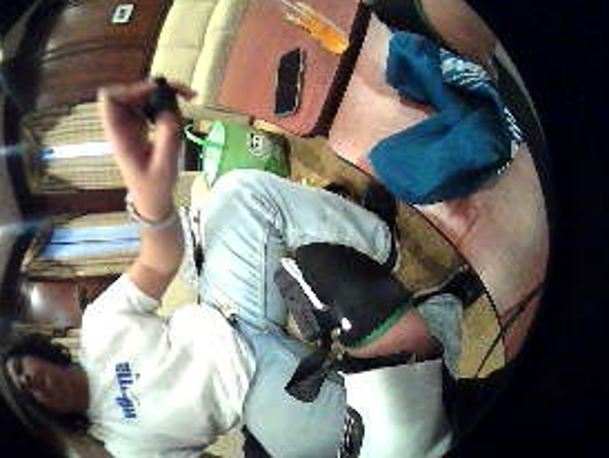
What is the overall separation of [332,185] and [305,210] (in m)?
0.40

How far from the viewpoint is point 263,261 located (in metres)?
0.33

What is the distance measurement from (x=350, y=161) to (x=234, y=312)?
37.8cm

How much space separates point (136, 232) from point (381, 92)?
3962 millimetres

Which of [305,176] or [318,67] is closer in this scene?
[318,67]

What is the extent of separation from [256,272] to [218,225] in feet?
0.42

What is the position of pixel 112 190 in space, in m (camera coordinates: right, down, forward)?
(-3.591, -0.712, 1.862)

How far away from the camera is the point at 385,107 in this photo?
197 mm

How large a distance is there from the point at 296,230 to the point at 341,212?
0.379 feet

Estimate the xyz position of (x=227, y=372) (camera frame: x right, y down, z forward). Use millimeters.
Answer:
(-128, 288, 252)

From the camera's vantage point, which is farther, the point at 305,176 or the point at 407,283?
the point at 305,176

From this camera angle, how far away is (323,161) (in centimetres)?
78.0

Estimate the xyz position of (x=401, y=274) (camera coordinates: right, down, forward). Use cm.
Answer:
(37.0, 17.1, 61.7)

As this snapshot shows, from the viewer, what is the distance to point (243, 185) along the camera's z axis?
0.32m

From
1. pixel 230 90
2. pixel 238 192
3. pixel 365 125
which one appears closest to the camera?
pixel 365 125

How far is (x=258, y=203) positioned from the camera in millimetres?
318

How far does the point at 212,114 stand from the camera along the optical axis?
85.0 cm

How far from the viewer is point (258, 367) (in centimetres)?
28.9

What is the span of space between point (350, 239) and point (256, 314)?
10.47 inches

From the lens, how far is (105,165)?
5.007 ft

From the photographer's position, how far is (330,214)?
37.5 cm

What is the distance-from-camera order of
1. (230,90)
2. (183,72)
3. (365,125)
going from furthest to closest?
(183,72)
(230,90)
(365,125)

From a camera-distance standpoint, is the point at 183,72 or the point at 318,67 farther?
the point at 183,72
